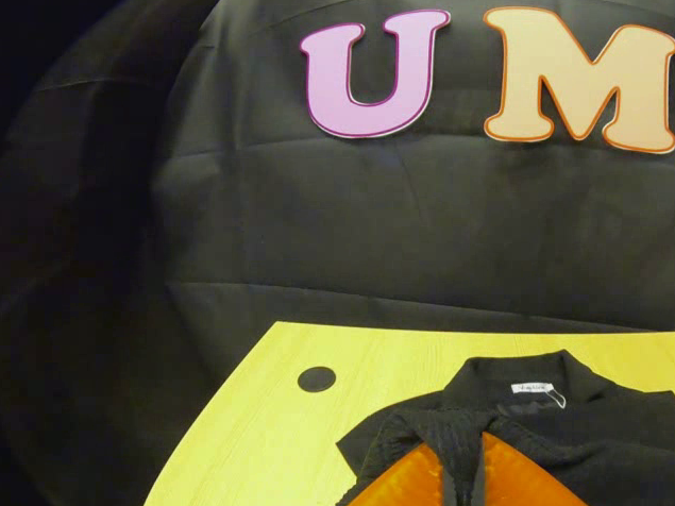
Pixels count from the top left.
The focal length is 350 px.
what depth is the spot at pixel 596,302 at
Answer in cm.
45.8 centimeters

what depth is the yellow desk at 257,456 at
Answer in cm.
28.2 centimeters

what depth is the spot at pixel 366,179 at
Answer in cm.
59.7 centimeters

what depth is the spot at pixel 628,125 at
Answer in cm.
35.6 centimeters

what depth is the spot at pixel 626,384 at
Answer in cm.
26.7 centimeters

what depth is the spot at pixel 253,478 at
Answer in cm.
25.4 centimeters

